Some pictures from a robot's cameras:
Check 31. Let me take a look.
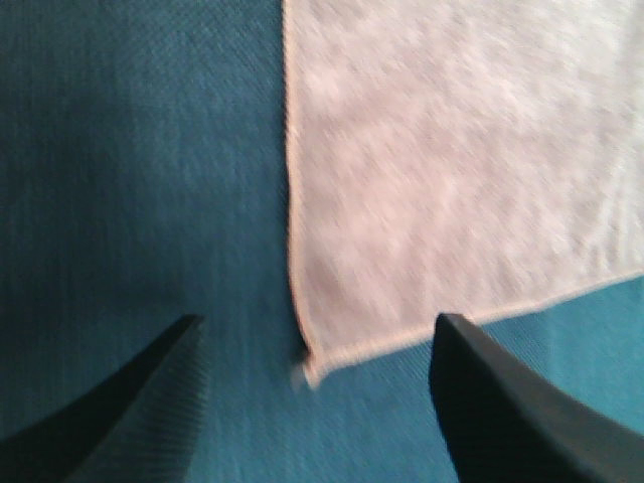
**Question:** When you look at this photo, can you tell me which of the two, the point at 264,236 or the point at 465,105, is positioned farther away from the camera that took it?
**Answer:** point at 465,105

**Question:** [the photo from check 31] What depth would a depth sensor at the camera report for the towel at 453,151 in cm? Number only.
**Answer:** 21

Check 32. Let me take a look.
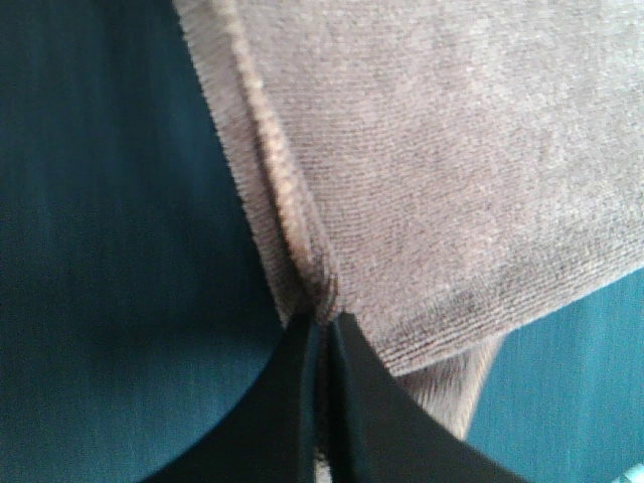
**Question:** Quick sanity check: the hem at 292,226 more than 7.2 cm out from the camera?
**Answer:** yes

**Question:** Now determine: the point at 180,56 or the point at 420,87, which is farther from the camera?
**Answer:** point at 420,87

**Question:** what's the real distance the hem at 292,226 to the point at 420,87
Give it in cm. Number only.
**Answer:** 5

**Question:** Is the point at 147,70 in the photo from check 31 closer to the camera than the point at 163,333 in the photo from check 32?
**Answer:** no

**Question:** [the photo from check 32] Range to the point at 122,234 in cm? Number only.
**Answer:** 10

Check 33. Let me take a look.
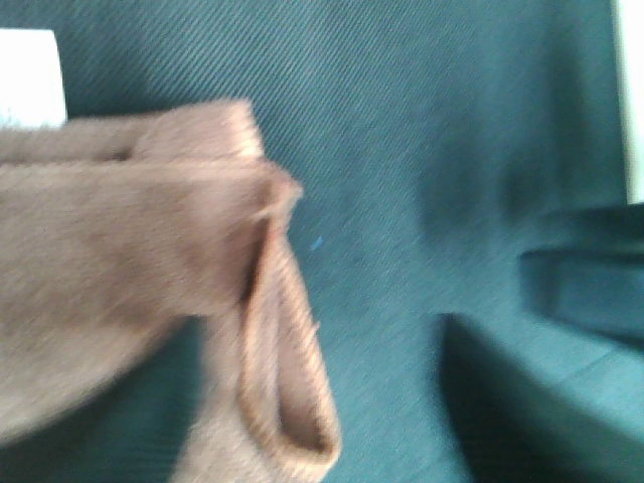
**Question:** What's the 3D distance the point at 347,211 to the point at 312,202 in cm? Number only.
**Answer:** 2

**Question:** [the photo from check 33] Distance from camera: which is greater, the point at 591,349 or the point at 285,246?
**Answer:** point at 591,349

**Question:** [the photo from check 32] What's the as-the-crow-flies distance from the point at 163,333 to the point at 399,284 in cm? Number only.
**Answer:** 6

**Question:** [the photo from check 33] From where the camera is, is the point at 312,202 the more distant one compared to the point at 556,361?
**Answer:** no

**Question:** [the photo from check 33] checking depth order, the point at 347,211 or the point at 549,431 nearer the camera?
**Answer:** point at 549,431

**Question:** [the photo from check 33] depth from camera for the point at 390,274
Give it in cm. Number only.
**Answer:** 22

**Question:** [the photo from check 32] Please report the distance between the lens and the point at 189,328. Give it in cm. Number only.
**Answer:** 12

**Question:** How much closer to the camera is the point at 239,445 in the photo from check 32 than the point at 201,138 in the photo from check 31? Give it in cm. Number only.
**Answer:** 8

